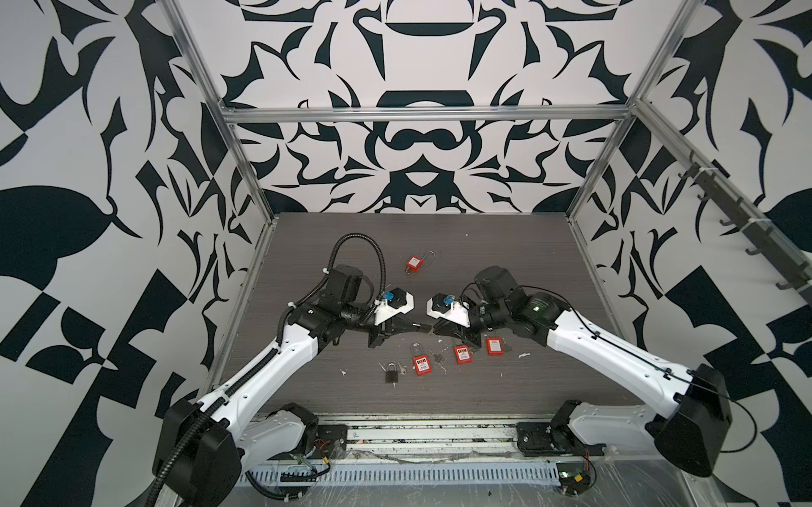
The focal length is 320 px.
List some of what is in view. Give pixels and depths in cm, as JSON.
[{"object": "black padlock", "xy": [392, 375], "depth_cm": 85.2}, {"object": "red padlock", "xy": [415, 262], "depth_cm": 108.1}, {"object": "white cable duct", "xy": [403, 474], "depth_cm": 71.5}, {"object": "silver key white head", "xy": [438, 358], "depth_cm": 88.4}]
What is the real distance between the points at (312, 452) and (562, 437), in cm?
54.6
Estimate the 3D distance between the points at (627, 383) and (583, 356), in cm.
6.3
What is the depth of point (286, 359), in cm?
50.0
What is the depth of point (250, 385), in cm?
45.3
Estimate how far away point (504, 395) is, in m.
0.83
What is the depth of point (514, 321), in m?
0.57
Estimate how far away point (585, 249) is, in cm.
121.1
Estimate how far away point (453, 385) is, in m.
0.85
